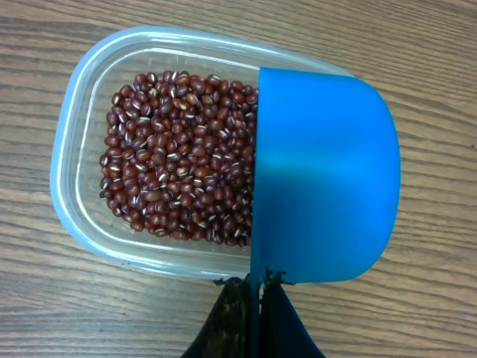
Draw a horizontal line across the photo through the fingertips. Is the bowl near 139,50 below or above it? above
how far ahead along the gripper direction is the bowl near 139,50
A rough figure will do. about 10 cm
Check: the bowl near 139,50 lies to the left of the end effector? yes
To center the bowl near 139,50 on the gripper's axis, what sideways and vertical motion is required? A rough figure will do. left by 6 cm / up by 6 cm
